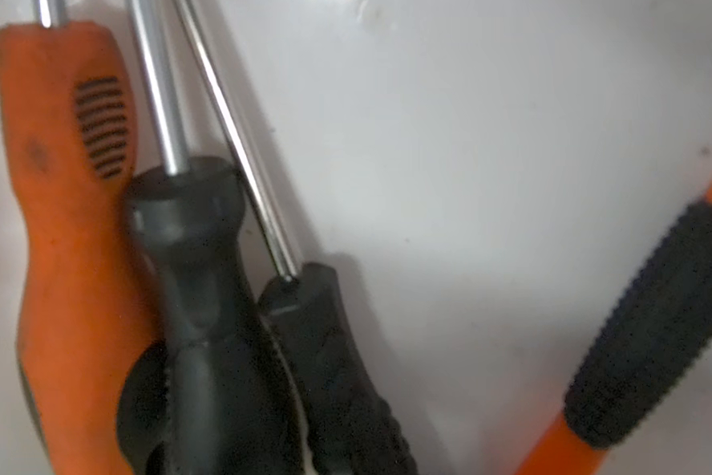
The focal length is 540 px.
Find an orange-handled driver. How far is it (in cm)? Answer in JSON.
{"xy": [91, 351], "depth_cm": 9.9}
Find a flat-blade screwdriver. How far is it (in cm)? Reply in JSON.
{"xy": [705, 264], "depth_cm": 8.3}
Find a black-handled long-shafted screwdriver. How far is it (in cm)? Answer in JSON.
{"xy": [363, 461], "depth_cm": 10.4}
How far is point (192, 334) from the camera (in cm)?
9.7
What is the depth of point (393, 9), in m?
0.090
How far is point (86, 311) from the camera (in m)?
0.098
